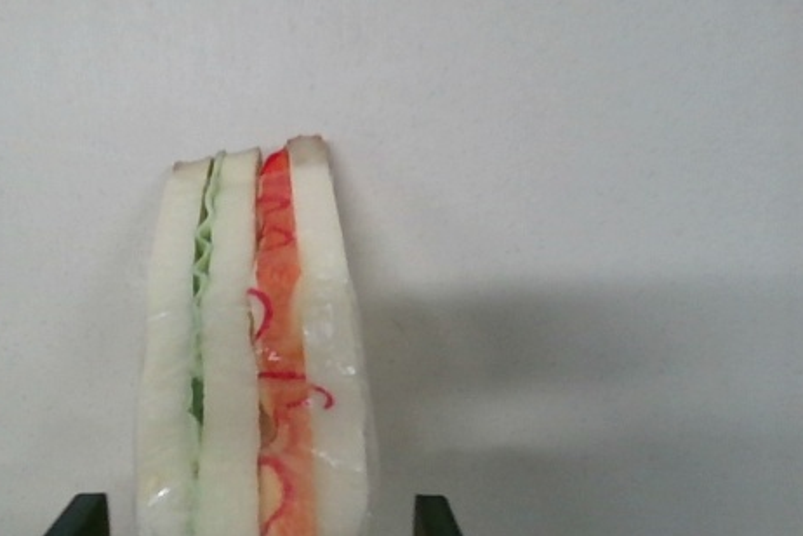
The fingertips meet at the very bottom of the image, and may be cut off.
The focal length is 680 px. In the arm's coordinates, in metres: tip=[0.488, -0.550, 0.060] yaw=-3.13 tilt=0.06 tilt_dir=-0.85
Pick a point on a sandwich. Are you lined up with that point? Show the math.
Sandwich: pixel (254, 397)
Spot straight below the gripper: (265, 517)
Offset right in the image ≈ -0.002 m
Offset up in the image ≈ 0.032 m
Image right, in the arm's axes = (cos(yaw), sin(yaw)) = (cos(-3.13), sin(-3.13)) = (-1.000, -0.012)
Image up, in the arm's axes = (-sin(yaw), cos(yaw)) = (0.012, -1.000)
Move = offset right × image right + offset up × image up = -0.002 × (-1.000, -0.012) + 0.032 × (0.012, -1.000) = (0.002, -0.032) m
Target = tip + move = (0.488, -0.550) + (0.002, -0.032) = (0.490, -0.582) m
Distance to move = √(0.002² + (-0.032)²) = 0.032 m
Lined up (within 0.02 m)? 0.032 ≥ 0.02, so no
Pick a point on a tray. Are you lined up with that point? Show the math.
Tray: pixel (591, 223)
Spot straight below the gripper: (265, 517)
Offset right in the image ≈ 0.094 m
Offset up in the image ≈ 0.070 m
Image right, in the arm's axes = (cos(yaw), sin(yaw)) = (cos(-3.13), sin(-3.13)) = (-1.000, -0.012)
Image up, in the arm's axes = (-sin(yaw), cos(yaw)) = (0.012, -1.000)
Move = offset right × image right + offset up × image up = 0.094 × (-1.000, -0.012) + 0.070 × (0.012, -1.000) = (-0.093, -0.071) m
Target = tip + move = (0.488, -0.550) + (-0.093, -0.071) = (0.395, -0.621) m
Distance to move = √((-0.093)² + (-0.071)²) = 0.117 m
Lined up (within 0.02 m)? 0.117 ≥ 0.02, so no
